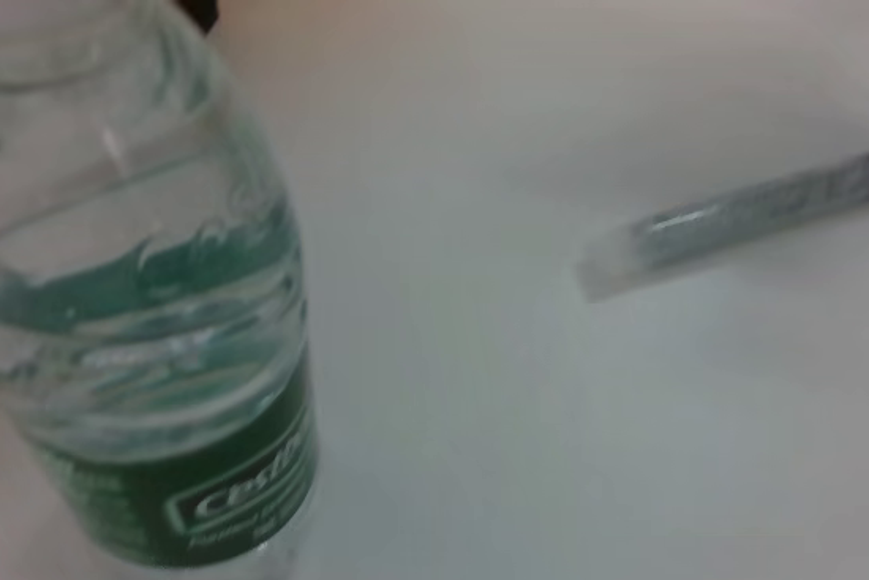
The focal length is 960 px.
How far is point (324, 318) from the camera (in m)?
0.28
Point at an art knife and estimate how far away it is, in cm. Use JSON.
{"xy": [732, 222], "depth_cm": 29.7}
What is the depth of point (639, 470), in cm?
25.6
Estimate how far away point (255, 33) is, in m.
0.35
